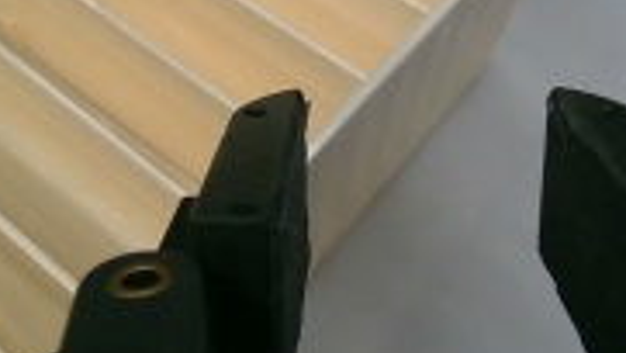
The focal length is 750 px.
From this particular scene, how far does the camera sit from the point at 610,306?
0.078m

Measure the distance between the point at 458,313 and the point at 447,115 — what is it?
6.7cm

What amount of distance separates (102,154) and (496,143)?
12.7 centimetres

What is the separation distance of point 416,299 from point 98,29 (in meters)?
0.115

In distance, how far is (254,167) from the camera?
0.082m

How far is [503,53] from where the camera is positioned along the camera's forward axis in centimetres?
26.4

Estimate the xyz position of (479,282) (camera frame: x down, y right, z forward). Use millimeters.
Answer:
(31, 49, 222)

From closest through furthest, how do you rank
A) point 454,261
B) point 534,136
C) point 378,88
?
point 378,88
point 454,261
point 534,136

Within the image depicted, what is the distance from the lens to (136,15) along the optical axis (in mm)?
228

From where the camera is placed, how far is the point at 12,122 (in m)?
0.230

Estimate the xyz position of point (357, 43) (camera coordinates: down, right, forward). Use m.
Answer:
(-0.037, 0.013, 0.208)

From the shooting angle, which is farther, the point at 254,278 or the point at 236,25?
the point at 236,25

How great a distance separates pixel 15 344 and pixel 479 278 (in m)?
0.128

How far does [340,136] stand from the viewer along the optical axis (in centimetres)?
14.2

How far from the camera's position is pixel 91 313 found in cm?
6.7

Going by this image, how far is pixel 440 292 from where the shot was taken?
22.1 centimetres

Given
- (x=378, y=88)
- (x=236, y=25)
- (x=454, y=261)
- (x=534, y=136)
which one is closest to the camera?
(x=378, y=88)

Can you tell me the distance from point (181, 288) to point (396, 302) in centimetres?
15.6

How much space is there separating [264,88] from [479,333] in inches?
3.60

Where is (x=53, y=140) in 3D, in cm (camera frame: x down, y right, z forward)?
(-1.0, -7.0, 21.0)

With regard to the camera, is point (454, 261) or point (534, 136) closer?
point (454, 261)

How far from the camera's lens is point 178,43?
221 millimetres

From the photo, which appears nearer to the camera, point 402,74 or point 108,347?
point 108,347
